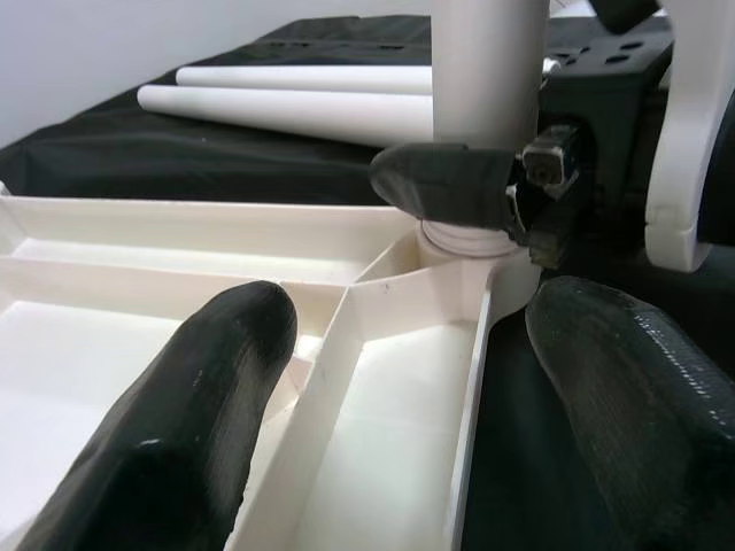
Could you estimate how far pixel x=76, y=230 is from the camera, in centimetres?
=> 27.7 cm.
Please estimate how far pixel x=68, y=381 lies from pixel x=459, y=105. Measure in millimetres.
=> 213 mm.
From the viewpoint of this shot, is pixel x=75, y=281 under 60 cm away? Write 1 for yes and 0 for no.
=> 1
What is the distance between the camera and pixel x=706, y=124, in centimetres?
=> 10.6 cm.
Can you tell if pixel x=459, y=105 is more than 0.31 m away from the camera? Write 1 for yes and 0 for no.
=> 0
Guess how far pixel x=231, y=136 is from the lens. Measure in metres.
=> 0.387 m.
